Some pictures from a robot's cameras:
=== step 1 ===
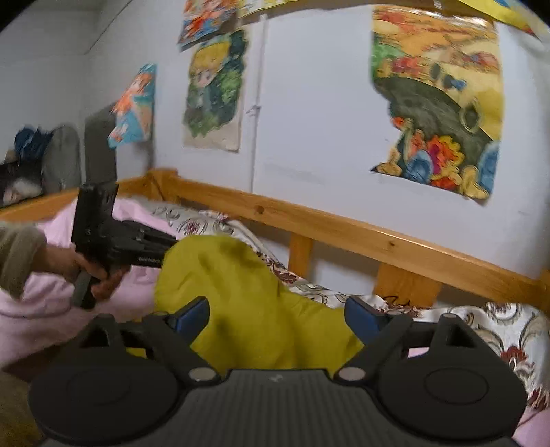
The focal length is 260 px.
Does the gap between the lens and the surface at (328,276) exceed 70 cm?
No.
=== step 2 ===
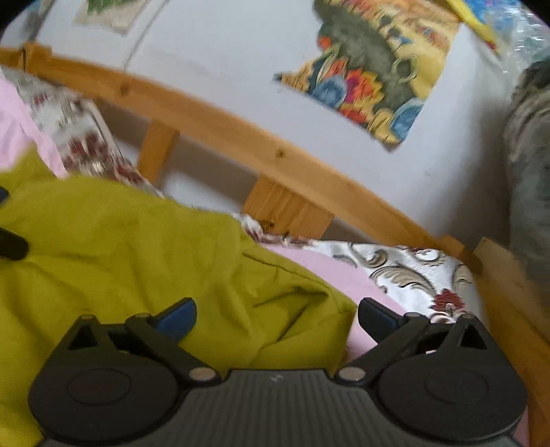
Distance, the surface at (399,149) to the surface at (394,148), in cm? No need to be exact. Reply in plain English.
It's about 1 cm.
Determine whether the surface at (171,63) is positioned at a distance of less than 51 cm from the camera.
Yes.
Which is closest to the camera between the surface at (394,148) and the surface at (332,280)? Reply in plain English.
The surface at (332,280).
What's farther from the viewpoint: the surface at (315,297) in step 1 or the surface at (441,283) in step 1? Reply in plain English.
The surface at (315,297) in step 1 is farther.
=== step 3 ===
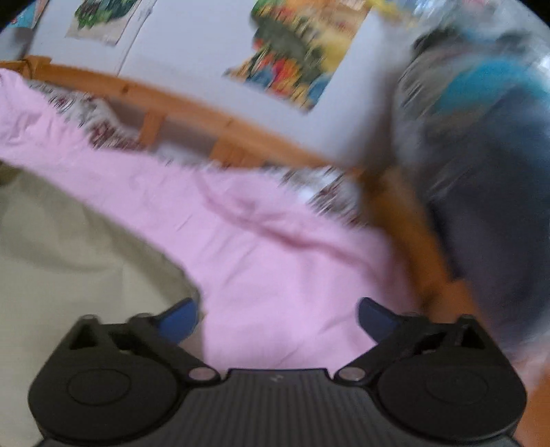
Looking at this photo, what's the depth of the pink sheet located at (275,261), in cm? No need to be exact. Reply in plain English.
Approximately 32 cm.
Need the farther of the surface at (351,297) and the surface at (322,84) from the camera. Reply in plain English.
The surface at (322,84) is further away.
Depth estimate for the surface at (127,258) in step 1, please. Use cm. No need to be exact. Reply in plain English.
About 25 cm from the camera.
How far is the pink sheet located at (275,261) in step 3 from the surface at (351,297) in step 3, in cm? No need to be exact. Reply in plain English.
Around 11 cm, point to point.
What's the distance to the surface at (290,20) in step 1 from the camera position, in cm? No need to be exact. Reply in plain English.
I'd say 43 cm.
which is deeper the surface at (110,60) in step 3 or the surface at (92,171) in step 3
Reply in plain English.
That would be the surface at (110,60) in step 3.
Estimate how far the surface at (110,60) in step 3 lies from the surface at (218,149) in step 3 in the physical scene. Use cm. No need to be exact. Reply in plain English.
Roughly 45 cm in a straight line.
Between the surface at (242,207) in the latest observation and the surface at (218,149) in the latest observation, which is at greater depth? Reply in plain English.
The farther one is the surface at (218,149) in the latest observation.
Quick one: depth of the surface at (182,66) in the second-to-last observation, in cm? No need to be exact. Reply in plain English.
I'd estimate 35 cm.
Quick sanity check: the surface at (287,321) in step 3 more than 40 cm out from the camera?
No.
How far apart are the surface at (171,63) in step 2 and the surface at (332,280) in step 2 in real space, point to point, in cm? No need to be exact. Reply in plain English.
44 cm or so.
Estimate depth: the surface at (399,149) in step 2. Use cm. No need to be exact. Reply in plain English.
That's 38 cm.
